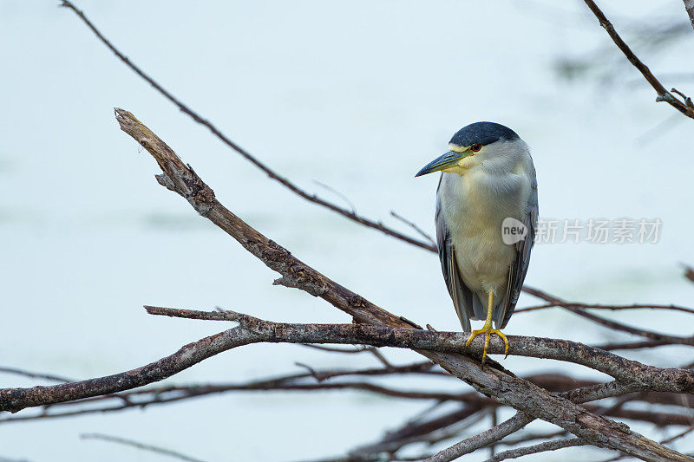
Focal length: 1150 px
Input: What's the minimum gripper opening that fits around the bird at pixel (486, 224)? No need to be exact.
Output: approximately 0.2 meters
